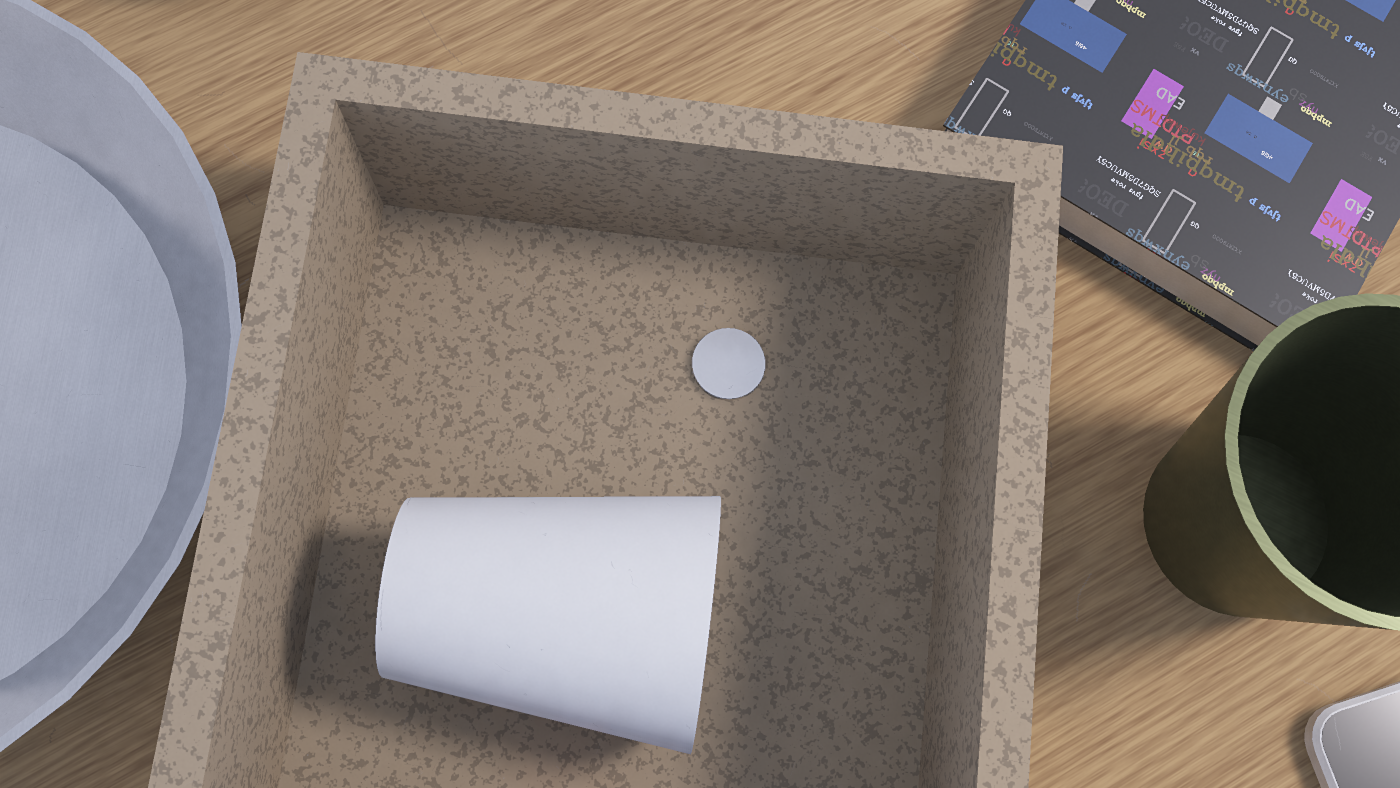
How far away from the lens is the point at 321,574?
0.41 meters

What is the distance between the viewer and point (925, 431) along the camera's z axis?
1.403ft

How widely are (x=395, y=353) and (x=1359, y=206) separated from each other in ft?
0.96

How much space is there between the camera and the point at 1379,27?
0.45 m

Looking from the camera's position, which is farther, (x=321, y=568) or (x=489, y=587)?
(x=321, y=568)

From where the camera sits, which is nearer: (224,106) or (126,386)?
(126,386)

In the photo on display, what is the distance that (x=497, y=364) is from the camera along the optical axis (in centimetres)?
42.7

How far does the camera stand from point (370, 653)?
1.329ft

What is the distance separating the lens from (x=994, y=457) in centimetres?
35.6

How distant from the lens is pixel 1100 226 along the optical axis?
1.423 ft

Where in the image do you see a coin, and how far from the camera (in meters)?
[728, 364], 0.428 meters

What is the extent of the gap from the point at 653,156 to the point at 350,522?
0.14m

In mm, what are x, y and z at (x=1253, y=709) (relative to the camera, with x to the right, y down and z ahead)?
(160, 91, 414)

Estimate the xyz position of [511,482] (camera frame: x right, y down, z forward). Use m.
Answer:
(-0.055, 0.026, 0.419)

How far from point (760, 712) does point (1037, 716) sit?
0.08m

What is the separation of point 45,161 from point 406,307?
0.392 feet

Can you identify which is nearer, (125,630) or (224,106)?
(125,630)

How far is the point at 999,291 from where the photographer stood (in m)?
0.37
